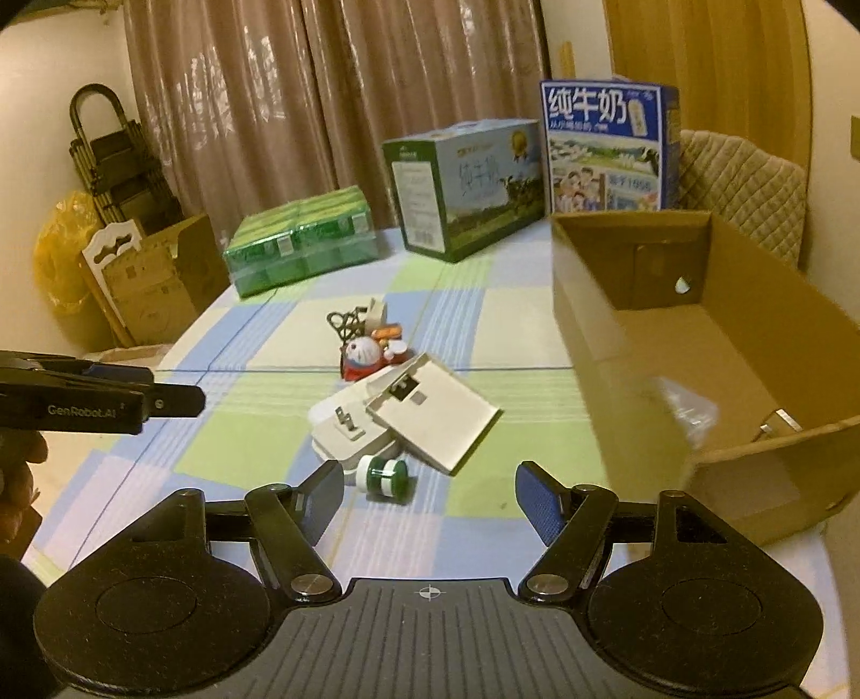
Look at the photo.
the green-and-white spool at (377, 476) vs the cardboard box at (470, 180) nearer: The green-and-white spool
